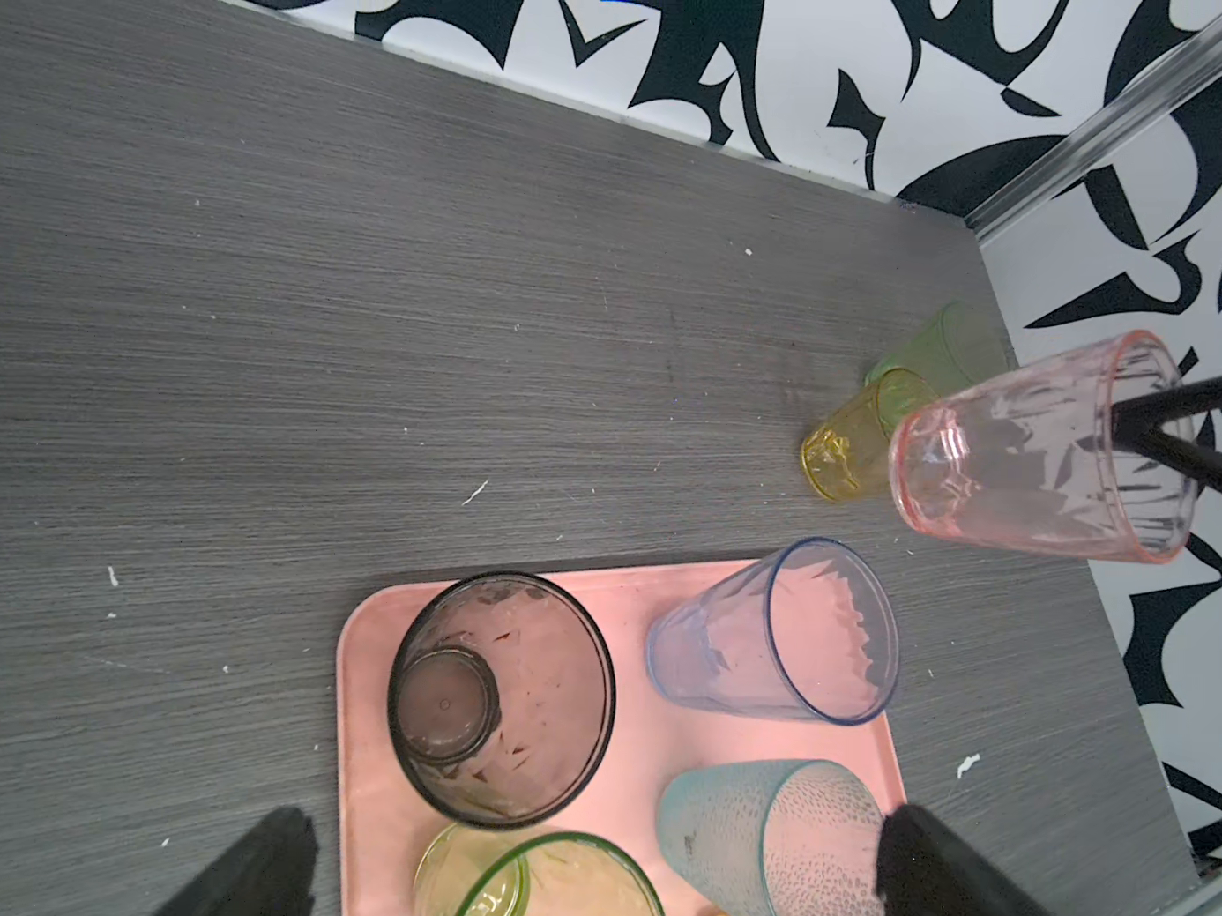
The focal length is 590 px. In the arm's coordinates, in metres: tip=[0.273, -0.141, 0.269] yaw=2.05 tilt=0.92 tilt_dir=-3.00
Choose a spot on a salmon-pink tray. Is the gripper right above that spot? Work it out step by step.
Salmon-pink tray: at (667, 740)
Spot straight below the gripper: (393, 786)
Offset right in the image ~ 0.168 m
Offset up in the image ~ 0.022 m
Image right, in the arm's axes = (cos(yaw), sin(yaw)) = (cos(2.05), sin(2.05)) = (-0.461, 0.887)
Image up, in the arm's axes = (-sin(yaw), cos(yaw)) = (-0.887, -0.461)
Move = offset right * image right + offset up * image up = 0.168 * (-0.461, 0.887) + 0.022 * (-0.887, -0.461) = (-0.097, 0.139) m
New position = tip + move = (0.273, -0.141) + (-0.097, 0.139) = (0.176, -0.002) m
Distance to move = sqrt((-0.097)**2 + 0.139**2) = 0.169 m
Lined up (within 0.02 m)? 0.169 >= 0.02, so no
